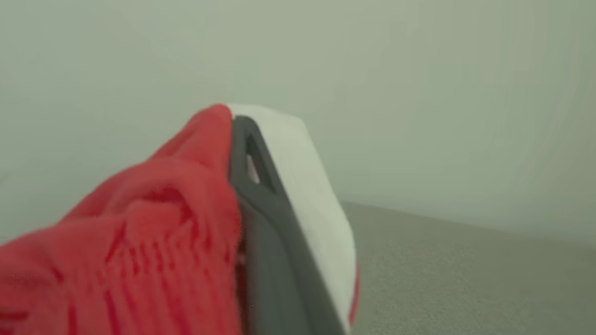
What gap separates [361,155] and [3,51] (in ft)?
1.903

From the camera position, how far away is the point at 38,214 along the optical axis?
0.674 meters

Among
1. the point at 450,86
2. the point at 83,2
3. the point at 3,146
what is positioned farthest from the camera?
the point at 450,86

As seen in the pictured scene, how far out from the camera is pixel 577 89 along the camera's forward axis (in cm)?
76.1

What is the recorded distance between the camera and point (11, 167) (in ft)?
2.029

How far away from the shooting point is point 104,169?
2.155 ft

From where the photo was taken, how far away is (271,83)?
2.109 ft

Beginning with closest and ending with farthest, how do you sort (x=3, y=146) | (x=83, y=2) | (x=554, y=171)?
(x=83, y=2) < (x=3, y=146) < (x=554, y=171)

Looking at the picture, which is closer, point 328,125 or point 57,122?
point 57,122

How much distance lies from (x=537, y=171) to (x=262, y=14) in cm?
56.4

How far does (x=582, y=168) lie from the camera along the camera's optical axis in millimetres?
858

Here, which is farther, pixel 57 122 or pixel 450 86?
pixel 450 86

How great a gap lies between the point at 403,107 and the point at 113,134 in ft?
1.505

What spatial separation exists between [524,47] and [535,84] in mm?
71

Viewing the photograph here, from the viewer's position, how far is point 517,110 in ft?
2.488

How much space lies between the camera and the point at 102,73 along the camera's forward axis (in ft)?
1.885

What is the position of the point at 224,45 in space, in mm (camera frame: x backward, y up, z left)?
(-595, 176, 103)

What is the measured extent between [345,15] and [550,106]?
387mm

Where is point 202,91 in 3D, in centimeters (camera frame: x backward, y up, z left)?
(-62.5, 11.5, 14.1)

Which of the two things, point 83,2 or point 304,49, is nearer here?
point 83,2

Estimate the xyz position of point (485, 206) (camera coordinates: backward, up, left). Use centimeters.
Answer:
(-85.8, -6.4, -32.8)

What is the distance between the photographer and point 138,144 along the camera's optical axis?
648 mm

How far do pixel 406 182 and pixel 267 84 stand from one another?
310 millimetres
